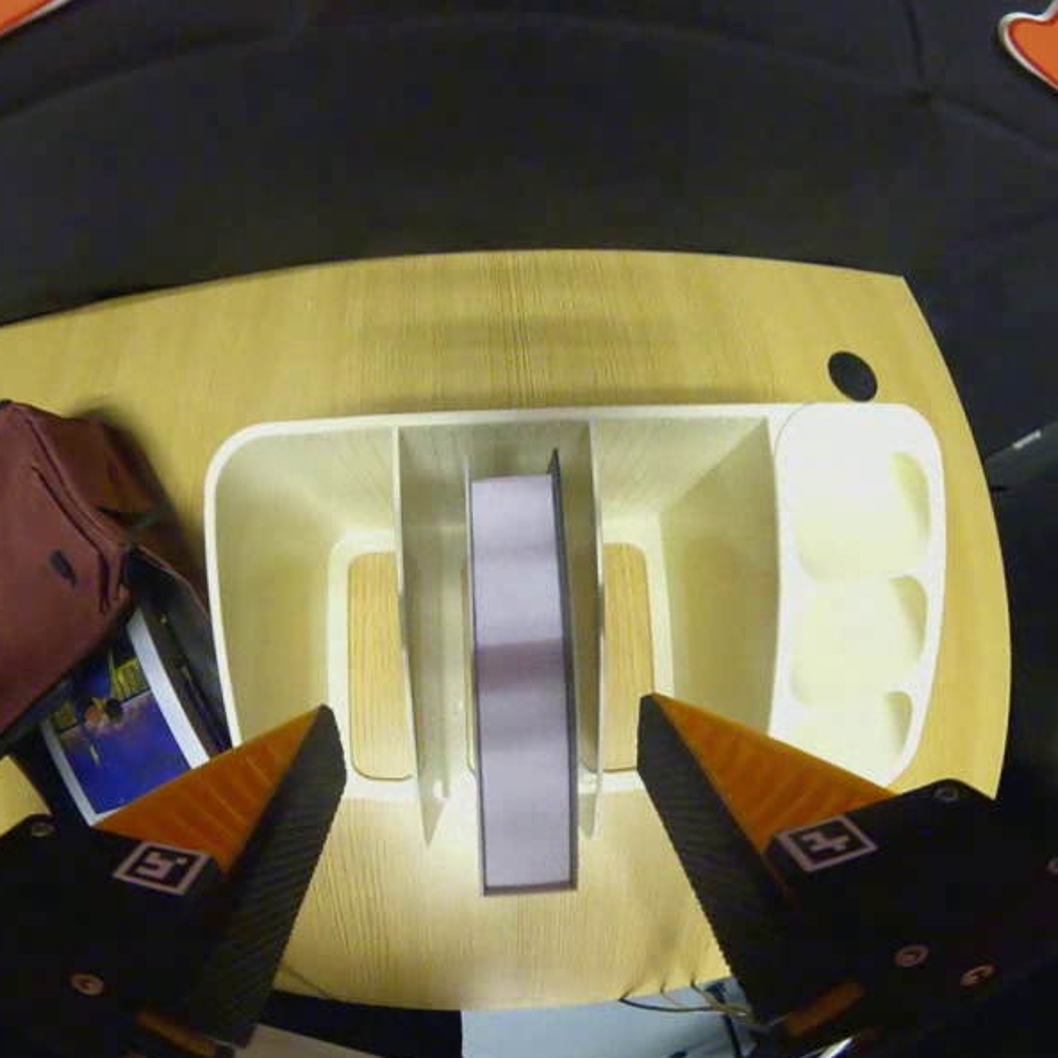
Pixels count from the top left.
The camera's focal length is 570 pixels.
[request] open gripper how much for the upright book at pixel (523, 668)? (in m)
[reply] Approximately 0.029 metres.
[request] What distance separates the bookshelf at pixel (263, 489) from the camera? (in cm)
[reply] About 27.2 centimetres from the camera.
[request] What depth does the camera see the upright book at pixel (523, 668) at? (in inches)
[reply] It's roughly 6.1 inches from the lens.
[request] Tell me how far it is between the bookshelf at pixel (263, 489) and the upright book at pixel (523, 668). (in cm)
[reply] Straight line: 17.4 centimetres.
